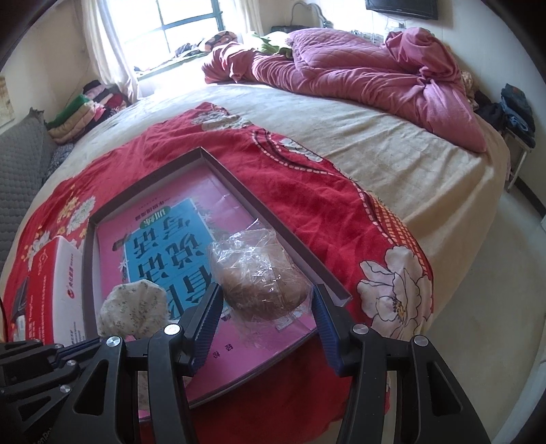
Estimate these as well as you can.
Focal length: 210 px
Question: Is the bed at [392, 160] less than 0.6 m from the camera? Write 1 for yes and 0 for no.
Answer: 1

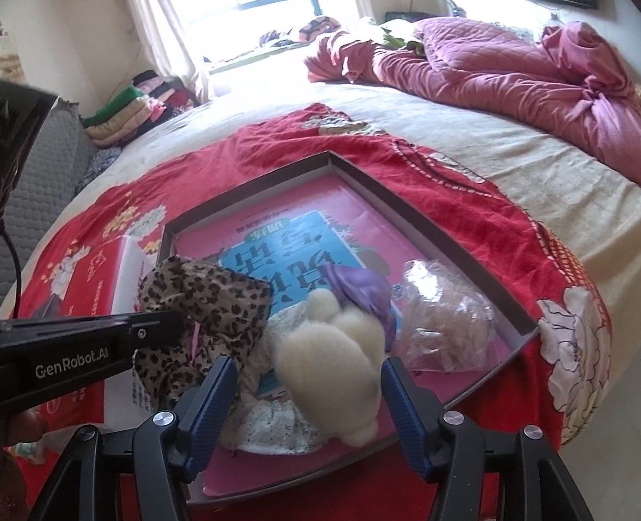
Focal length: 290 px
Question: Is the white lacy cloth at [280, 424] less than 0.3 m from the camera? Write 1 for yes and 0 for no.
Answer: 1

